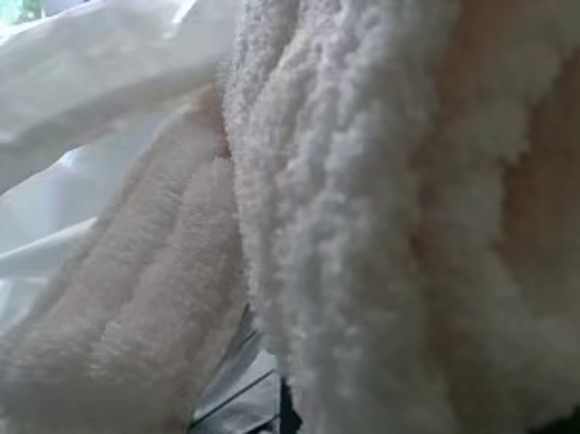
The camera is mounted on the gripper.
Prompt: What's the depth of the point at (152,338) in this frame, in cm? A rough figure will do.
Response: 8 centimeters.

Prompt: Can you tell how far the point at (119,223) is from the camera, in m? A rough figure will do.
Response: 0.10 meters.

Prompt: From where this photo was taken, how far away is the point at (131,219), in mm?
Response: 96 millimeters.

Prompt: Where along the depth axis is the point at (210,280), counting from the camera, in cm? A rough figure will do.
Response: 8 centimeters.

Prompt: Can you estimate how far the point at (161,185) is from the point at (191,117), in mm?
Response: 13 millimeters.

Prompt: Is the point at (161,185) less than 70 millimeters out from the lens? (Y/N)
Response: N.

